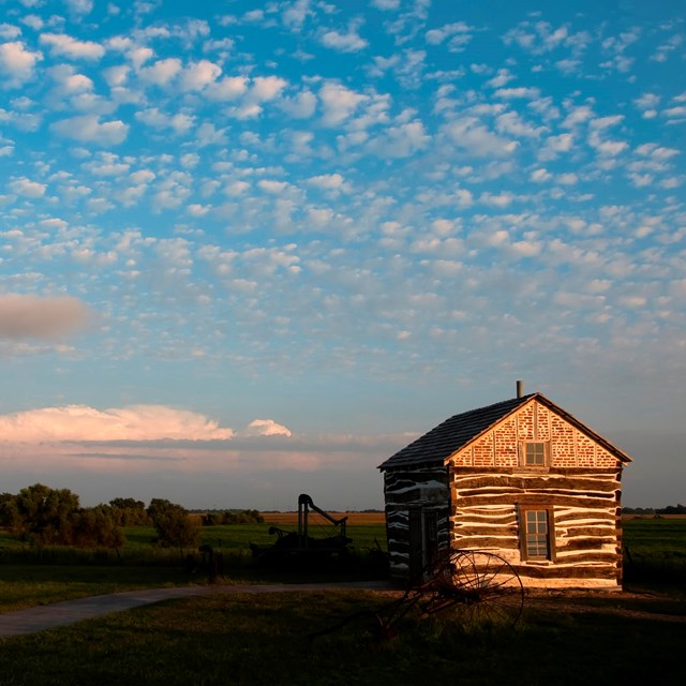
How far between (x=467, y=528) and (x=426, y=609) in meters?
7.79

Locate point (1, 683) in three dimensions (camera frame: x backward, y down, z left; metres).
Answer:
(-11.51, 4.79, 4.81)

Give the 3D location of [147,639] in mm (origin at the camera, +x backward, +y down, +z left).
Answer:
(-14992, 5437, 3589)

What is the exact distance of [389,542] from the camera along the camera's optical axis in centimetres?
2758

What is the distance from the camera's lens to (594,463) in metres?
25.3

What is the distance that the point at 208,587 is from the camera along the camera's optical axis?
24375 mm

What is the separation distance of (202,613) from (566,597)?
402 inches

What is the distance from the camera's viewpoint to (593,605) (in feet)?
68.0

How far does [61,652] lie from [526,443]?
1521 cm

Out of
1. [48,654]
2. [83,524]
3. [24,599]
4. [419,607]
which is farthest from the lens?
[83,524]

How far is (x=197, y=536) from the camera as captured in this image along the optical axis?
53.1m

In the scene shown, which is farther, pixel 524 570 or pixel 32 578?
pixel 32 578

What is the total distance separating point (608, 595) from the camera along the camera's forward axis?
921 inches

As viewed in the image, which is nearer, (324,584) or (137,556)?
(324,584)

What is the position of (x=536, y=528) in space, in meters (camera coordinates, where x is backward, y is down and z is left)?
(-24.44, 5.56, -5.79)

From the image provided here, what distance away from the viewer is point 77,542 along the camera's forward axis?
51.6 metres

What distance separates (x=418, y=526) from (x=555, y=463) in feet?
15.2

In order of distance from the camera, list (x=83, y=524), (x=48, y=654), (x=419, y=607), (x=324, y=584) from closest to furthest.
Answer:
(x=48, y=654) < (x=419, y=607) < (x=324, y=584) < (x=83, y=524)

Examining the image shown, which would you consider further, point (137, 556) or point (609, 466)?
point (137, 556)

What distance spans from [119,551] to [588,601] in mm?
23094

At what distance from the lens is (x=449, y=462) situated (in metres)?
23.7

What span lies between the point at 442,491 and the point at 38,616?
1150 cm

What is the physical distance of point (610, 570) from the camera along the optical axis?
24.9 m
